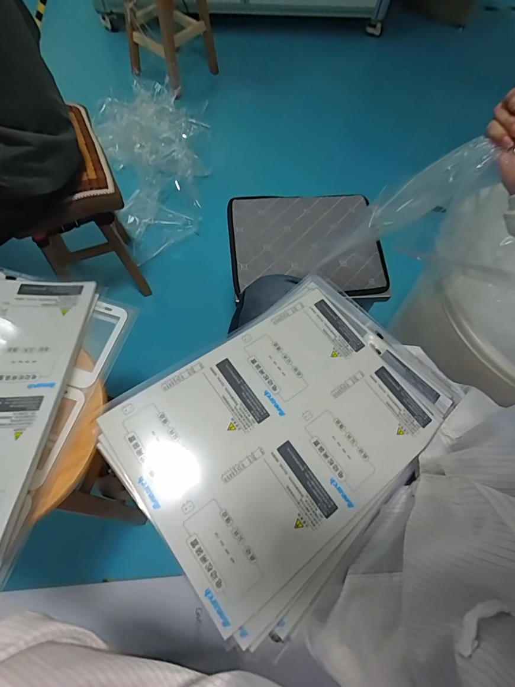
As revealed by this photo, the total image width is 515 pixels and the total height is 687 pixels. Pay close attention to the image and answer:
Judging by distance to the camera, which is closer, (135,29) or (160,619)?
(160,619)

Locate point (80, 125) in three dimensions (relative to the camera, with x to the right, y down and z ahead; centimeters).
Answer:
(-44.2, -54.4, 86.1)

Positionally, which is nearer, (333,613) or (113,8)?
(333,613)

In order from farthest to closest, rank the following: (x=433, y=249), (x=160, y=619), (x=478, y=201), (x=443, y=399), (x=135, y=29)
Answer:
(x=135, y=29), (x=160, y=619), (x=433, y=249), (x=443, y=399), (x=478, y=201)

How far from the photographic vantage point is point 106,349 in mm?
510

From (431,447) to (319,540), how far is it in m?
0.177

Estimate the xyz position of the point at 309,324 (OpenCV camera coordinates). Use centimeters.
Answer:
(7.9, -2.8, 52.2)

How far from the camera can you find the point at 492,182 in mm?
416

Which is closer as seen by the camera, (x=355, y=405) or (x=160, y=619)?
(x=355, y=405)

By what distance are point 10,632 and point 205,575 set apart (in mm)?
172

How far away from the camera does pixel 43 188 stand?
2.180 feet

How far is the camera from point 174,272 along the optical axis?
1.372 metres

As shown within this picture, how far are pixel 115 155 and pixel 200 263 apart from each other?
2.069 ft

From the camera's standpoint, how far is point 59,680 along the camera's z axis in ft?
0.871

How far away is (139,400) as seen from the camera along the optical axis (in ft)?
1.422

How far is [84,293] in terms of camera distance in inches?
20.84

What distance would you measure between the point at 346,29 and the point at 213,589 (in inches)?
95.24

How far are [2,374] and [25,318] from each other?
8.8cm

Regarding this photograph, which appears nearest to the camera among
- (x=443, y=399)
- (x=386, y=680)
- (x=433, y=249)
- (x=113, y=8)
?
(x=386, y=680)

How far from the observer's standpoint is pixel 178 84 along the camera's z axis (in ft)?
5.011

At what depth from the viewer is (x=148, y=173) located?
1.368 metres

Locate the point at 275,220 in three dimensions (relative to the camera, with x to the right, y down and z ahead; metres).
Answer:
(0.041, -0.283, 0.790)

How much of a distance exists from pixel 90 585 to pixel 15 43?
1.178 m
